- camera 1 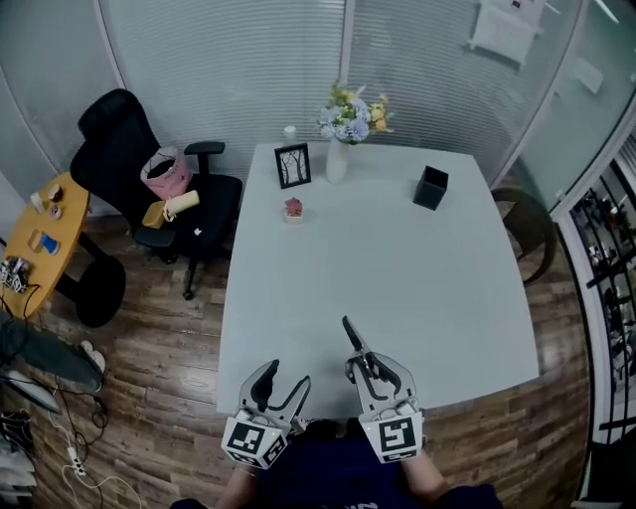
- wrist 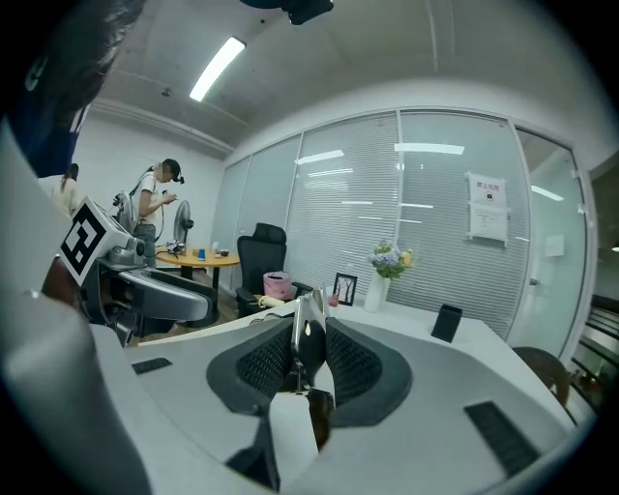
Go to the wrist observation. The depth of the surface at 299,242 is 145.4 cm.
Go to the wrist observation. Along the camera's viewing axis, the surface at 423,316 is 59.1 cm out.
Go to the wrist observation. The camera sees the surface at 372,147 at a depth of 108.4 cm.
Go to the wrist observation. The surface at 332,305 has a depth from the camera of 55.9 cm.
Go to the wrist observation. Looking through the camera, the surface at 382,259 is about 57.4 cm away.
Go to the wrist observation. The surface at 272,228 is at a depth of 132.0 cm.
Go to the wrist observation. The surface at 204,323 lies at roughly 126.8 cm from the camera.
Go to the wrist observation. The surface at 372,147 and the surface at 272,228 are 117.0 cm apart.
